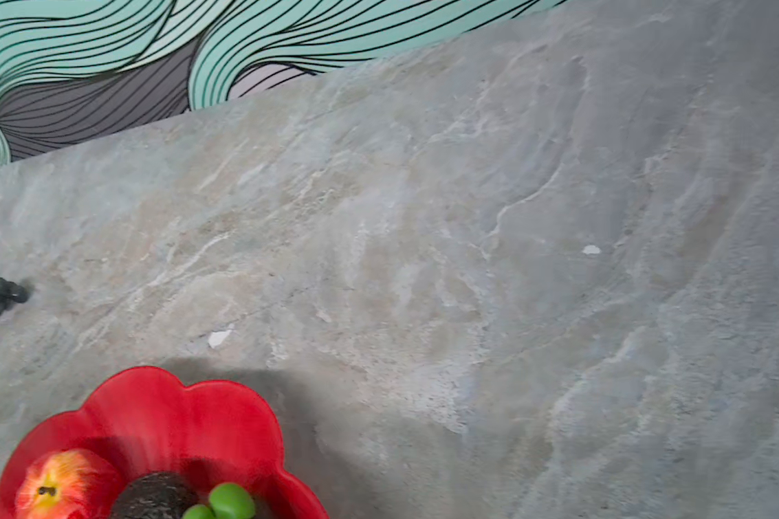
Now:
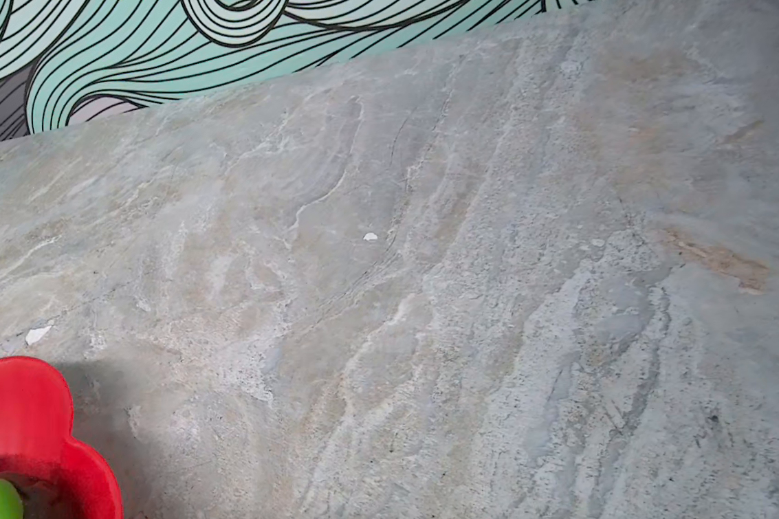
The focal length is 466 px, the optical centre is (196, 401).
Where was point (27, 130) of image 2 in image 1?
[187, 105]
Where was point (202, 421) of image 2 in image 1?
[390, 447]
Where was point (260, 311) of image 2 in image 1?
[453, 332]
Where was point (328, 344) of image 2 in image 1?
[535, 378]
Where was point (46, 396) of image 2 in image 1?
[250, 421]
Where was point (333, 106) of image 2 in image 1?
[548, 71]
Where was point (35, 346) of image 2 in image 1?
[218, 350]
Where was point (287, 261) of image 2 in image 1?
[486, 274]
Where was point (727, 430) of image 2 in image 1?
out of view
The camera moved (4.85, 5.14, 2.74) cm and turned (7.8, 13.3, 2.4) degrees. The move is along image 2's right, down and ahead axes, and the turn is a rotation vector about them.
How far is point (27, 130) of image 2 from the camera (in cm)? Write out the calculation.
Match in image 1: (187, 105)
Lens distortion: small, but non-square pixels can throw off triangulation
Depth by eye ≈ 58.1 cm
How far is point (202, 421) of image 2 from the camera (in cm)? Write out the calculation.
Match in image 1: (390, 447)
Lens distortion: small
Without the rotation = (390, 447) rotated by (-7.8, -13.3, -2.4) degrees = (278, 502)
Shift in y = 502 - 421 = 81 px
Pixels from centre = 502 - 401 = 101 px
Depth = (focal length * move down - pixels from centre * move ahead) / shift = (466 * 5.14 - 101 * 2.74) / 81 = (2395.24 - 276.74) / 81 = 2118.5 / 81 = 26.2 cm
